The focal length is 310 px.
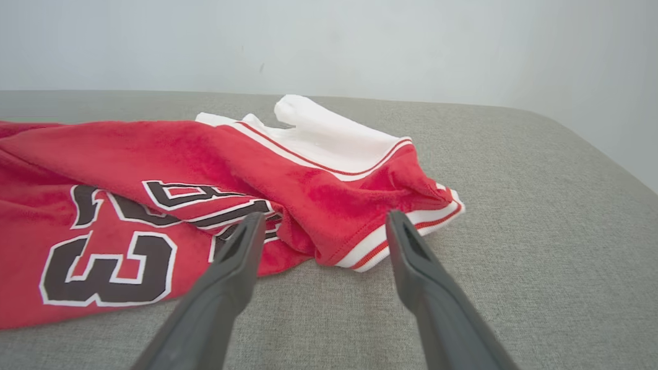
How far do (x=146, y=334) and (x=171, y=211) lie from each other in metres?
0.070

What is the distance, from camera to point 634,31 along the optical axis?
21.19 inches

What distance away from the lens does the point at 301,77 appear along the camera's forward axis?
610mm

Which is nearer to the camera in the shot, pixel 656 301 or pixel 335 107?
pixel 656 301

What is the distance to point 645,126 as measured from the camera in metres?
0.630

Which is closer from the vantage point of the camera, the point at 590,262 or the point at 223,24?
the point at 590,262

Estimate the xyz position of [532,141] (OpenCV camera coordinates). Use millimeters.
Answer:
(242, -52, 356)

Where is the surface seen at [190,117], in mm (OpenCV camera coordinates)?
(-154, -74, 345)

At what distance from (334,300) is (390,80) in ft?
1.721

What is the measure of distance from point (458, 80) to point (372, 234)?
542 mm

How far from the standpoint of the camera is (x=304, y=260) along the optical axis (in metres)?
0.193

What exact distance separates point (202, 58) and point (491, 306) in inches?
24.74

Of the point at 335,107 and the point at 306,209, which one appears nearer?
the point at 306,209

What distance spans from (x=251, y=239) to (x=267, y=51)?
0.569m

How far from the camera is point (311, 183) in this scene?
0.629 ft

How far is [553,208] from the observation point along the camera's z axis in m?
0.245

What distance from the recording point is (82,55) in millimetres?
600

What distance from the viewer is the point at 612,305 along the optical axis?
17.4 centimetres

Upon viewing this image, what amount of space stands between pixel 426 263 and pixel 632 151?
89.5 cm

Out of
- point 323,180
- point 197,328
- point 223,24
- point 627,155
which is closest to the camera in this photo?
point 197,328

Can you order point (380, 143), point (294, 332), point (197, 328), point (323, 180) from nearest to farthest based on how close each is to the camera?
1. point (197, 328)
2. point (294, 332)
3. point (323, 180)
4. point (380, 143)

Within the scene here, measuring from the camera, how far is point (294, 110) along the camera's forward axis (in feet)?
0.860

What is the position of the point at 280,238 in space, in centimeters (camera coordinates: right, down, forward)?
(-3.0, 3.3, 18.6)
